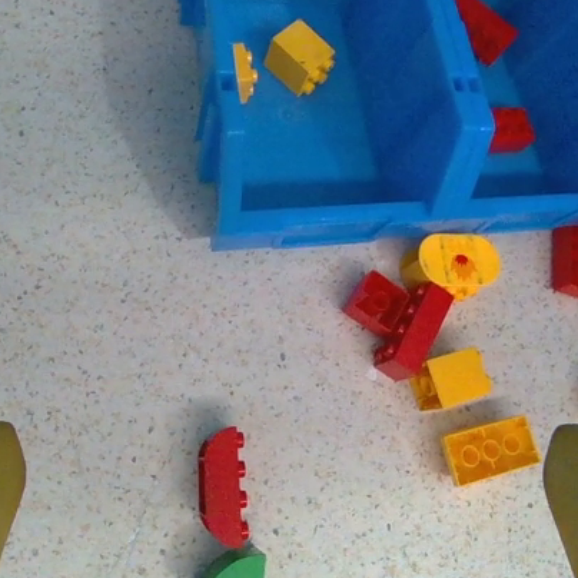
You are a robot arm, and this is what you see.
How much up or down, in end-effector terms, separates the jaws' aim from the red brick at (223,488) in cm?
down: 18.3 centimetres
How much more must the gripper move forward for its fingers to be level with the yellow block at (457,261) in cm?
27.7 centimetres
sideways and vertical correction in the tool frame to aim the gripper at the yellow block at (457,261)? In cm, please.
right: 12.2 centimetres, down: 11.1 centimetres
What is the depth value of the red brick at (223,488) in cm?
30.5 centimetres
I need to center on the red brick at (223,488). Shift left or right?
left
